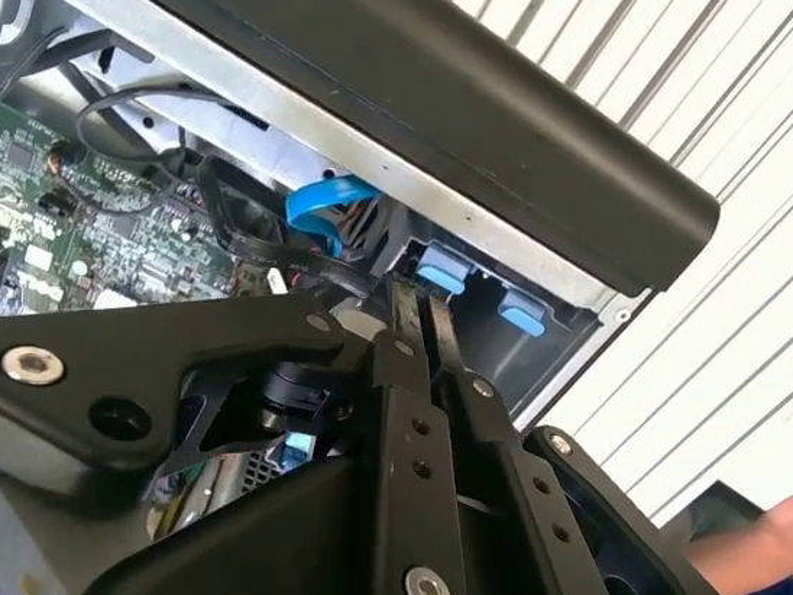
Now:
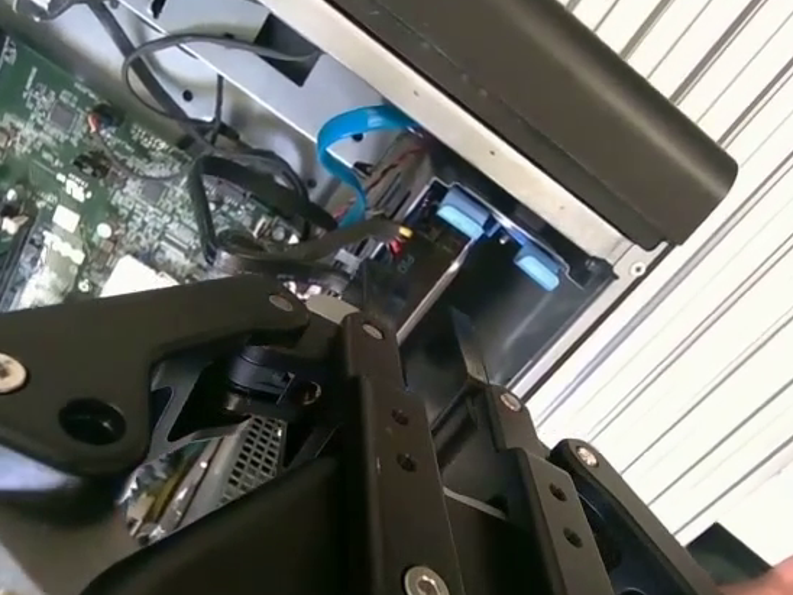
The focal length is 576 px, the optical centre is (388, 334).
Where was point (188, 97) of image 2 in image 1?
[149, 124]
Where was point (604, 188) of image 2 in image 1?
[585, 244]
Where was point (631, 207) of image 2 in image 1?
[614, 260]
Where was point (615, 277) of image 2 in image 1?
[600, 324]
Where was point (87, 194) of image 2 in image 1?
[57, 232]
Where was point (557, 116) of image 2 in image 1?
[533, 179]
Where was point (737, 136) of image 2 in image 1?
[720, 120]
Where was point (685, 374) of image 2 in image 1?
[676, 355]
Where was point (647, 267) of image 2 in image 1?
[632, 312]
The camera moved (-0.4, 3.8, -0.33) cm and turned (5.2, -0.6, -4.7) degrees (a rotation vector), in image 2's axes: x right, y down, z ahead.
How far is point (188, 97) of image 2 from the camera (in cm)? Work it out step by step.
Match in image 1: (149, 124)
Lens distortion: small
Corrected for the turn = (149, 124) rotated by (-5.2, 0.6, 4.7) degrees = (178, 164)
Shift in y = 164 − 97 = 67 px
Pixels from centre = 164 − 334 = -170 px
Depth = (focal length × move down − pixels from centre × move ahead) / shift = (576 × 3.8 − (-170) × (-0.33)) / 67 = (2188.8 − 56.1) / 67 = 2132.7 / 67 = 31.8 cm
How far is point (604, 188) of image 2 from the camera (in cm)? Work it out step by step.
Match in image 1: (585, 244)
Lens distortion: small
Corrected for the turn = (585, 244) rotated by (-5.2, 0.6, 4.7) degrees = (595, 313)
Shift in y = 313 − 188 = 125 px
Pixels from centre = 313 − 334 = -21 px
Depth = (focal length × move down − pixels from centre × move ahead) / shift = (576 × 3.8 − (-21) × (-0.33)) / 125 = (2188.8 − 6.93) / 125 = 2181.87 / 125 = 17.5 cm
